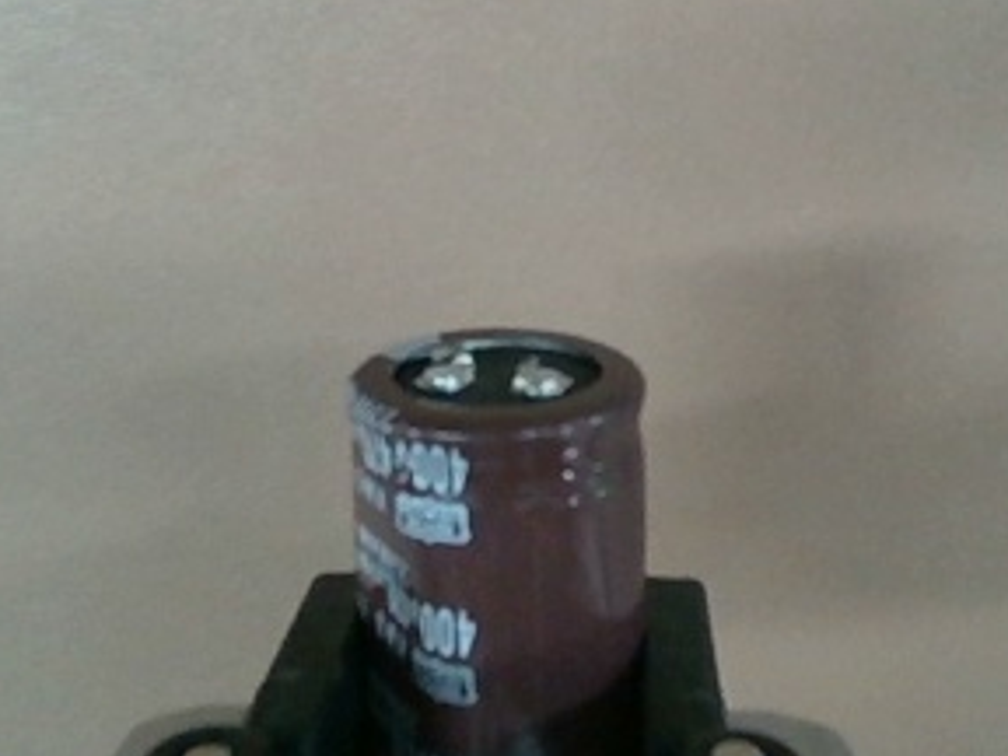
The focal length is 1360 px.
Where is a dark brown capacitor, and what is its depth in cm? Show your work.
Position in the image: (495, 435)
Opposite edges: (372, 656), (638, 656)
Apparent span = 638 - 372 = 266 px
Actual span: about 2.8 cm
Distance from the camera = focal length * actual span / apparent span = 1360 * 2.8 / 266 = 14.3 cm
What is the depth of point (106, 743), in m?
0.247
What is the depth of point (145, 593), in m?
0.242
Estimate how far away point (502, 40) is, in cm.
22.1
